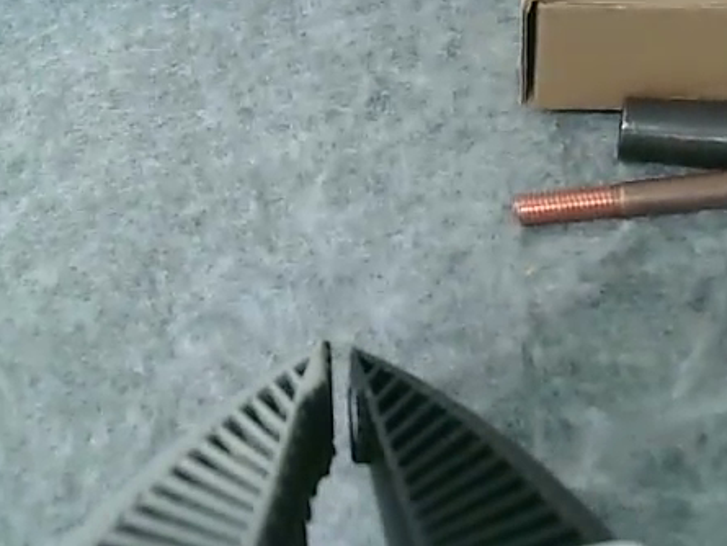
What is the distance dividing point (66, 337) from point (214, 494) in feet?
0.42

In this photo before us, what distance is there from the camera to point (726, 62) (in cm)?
19.0

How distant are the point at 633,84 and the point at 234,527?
0.16 meters

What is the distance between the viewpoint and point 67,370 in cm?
20.1

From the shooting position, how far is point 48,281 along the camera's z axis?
0.21 meters

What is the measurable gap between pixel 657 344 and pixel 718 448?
0.03 m

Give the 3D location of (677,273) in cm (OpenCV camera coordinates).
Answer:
(7.8, 0.0, 17.9)

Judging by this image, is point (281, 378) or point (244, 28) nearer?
point (281, 378)

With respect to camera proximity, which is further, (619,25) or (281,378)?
(619,25)

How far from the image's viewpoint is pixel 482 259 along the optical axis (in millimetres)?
190

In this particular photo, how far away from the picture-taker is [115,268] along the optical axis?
0.21 meters

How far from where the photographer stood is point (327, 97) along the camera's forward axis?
0.723 ft

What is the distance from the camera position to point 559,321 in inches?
7.06

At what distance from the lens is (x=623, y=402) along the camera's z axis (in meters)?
0.17

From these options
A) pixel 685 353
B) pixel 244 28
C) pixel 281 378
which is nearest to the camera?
pixel 281 378

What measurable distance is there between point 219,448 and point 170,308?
104 millimetres

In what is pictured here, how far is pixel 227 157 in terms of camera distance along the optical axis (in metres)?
0.22

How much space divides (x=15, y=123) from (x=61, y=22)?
0.04 meters

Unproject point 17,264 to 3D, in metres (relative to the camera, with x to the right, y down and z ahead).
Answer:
(-0.098, -0.003, 0.218)

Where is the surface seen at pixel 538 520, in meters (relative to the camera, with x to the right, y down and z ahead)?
(0.021, 0.029, 0.087)

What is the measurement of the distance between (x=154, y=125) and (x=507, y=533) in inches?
7.09

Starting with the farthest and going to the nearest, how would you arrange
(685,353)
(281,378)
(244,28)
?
(244,28) → (685,353) → (281,378)

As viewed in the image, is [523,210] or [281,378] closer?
[281,378]
